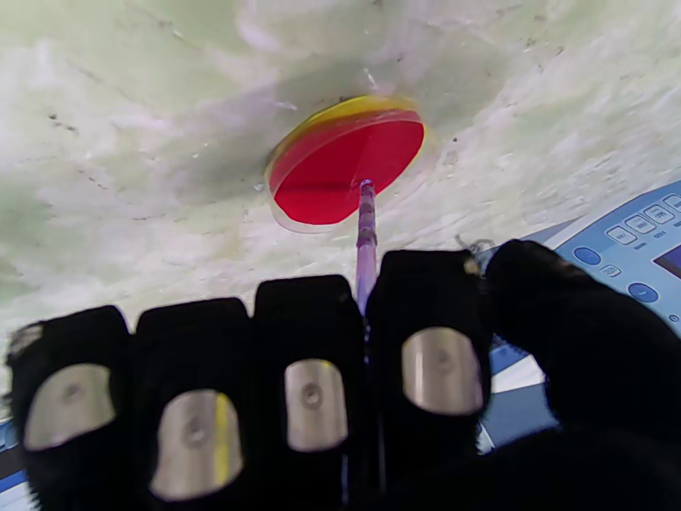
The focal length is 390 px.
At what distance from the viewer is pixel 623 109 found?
10.41 inches

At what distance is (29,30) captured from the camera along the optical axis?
3.48 inches

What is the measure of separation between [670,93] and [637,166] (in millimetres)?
142

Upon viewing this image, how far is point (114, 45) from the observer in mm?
100

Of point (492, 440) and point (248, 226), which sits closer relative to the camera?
point (248, 226)

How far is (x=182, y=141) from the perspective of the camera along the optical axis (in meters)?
0.140

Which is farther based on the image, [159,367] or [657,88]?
[657,88]

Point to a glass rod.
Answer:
(367, 235)

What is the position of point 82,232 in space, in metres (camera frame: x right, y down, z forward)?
(-0.113, -0.010, 0.161)

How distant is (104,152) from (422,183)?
17.9cm

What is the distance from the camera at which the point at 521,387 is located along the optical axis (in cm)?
45.3

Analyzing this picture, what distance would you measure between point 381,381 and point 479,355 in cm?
1.7

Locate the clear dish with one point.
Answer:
(354,205)

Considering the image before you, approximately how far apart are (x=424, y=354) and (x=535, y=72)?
17.8cm

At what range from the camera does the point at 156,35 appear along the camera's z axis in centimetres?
10.3

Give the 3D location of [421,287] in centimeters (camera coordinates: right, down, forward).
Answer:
(1.5, 0.6, 7.4)

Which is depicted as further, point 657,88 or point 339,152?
point 657,88

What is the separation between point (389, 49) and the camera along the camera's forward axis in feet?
0.462

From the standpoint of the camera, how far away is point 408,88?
0.537 ft
